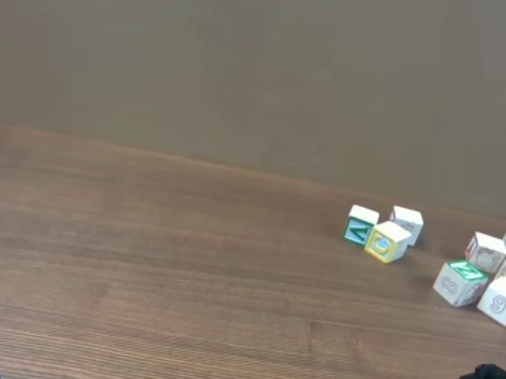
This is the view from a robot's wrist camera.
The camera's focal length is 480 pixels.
Query: Estimate the distance that separates the ball-marked cube at (387, 245) and the baseball-marked cube at (505, 301).
Result: 0.117 meters.
Query: Do you know how wide the ball-marked cube at (387, 245) is?
Result: 0.039 meters.
Query: In this picture, how far from the camera is the ball-marked cube at (387, 245)?
Result: 0.487 meters.
